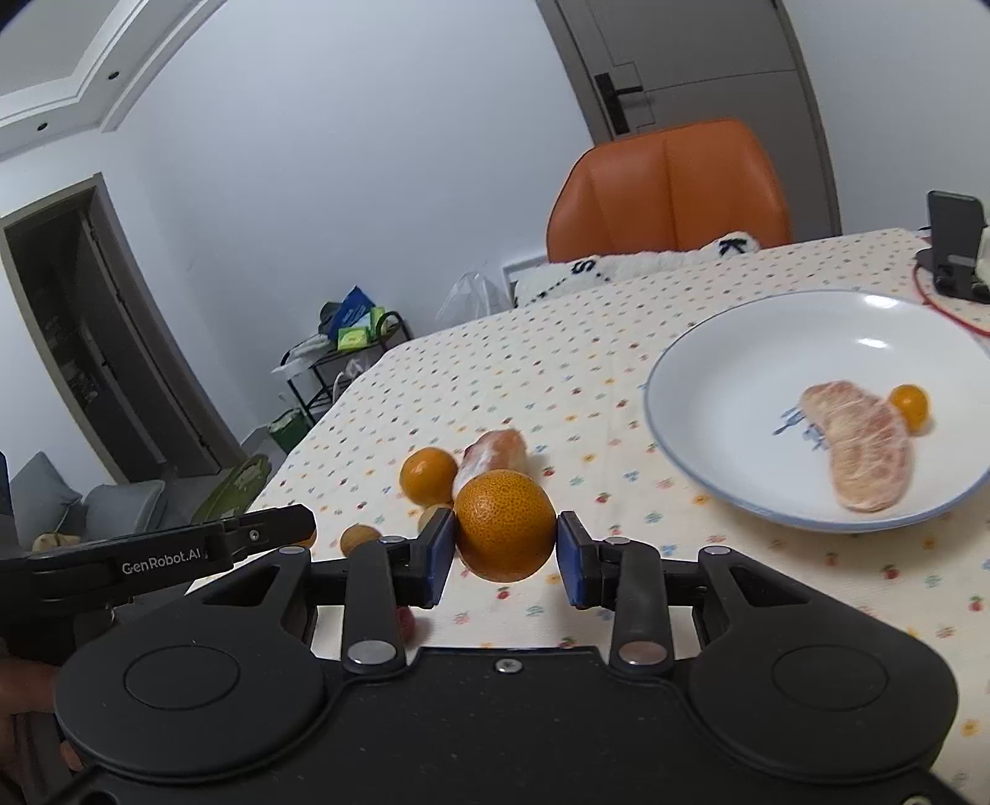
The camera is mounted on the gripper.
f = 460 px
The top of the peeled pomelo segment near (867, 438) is 0.03 m above the table.
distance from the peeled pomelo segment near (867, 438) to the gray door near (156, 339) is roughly 2.96 m
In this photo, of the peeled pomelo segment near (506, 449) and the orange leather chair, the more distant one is the orange leather chair.
